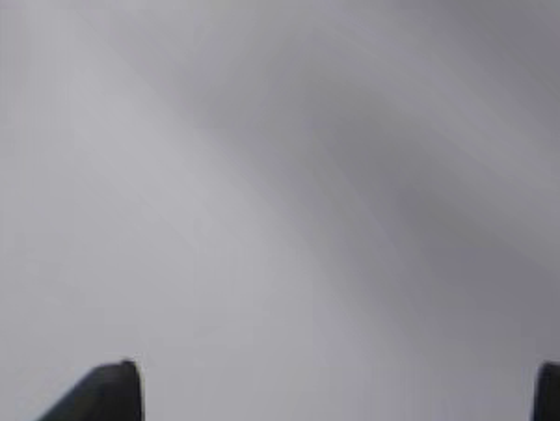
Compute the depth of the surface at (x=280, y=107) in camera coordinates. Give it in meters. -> approximately 0.271 meters
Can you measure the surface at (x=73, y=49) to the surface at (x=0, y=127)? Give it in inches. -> approximately 1.3 inches
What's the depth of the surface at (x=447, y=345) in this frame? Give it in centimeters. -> approximately 28.8 centimeters
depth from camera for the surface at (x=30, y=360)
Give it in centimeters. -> approximately 29.5 centimeters
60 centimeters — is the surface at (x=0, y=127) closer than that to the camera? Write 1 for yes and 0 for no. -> 1
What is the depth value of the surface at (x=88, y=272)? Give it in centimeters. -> approximately 28.6 centimeters
